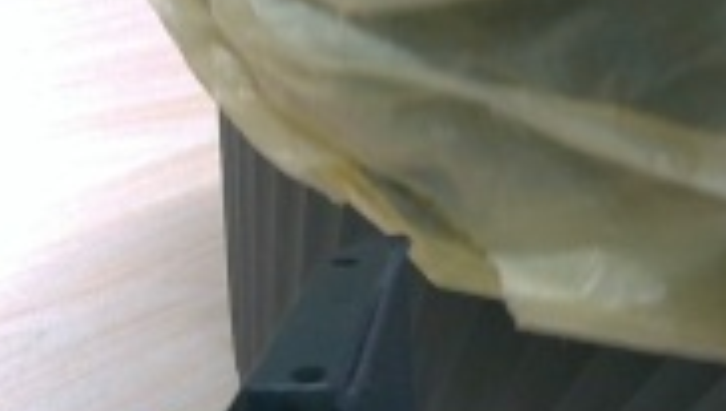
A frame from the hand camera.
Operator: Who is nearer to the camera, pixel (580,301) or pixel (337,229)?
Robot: pixel (580,301)
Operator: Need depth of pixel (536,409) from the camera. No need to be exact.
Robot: approximately 7 in
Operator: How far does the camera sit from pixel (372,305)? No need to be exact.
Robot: approximately 3 in
